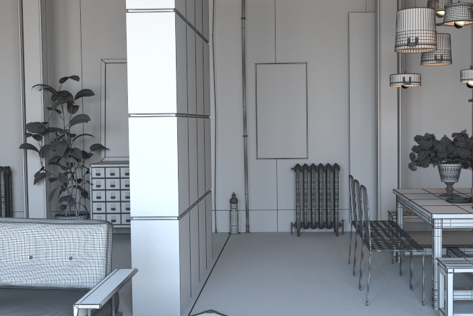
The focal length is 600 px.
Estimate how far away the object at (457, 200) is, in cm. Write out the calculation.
Endpoints: (446, 200), (471, 198)
Actual size ~ 23.0 cm
Apparent size = sqrt((471 - 446)**2 + (200 - 198)**2) = 25 px
Distance from the camera = focal length * actual size / apparent size = 600 * 23.0 / 25 = 552.0 cm
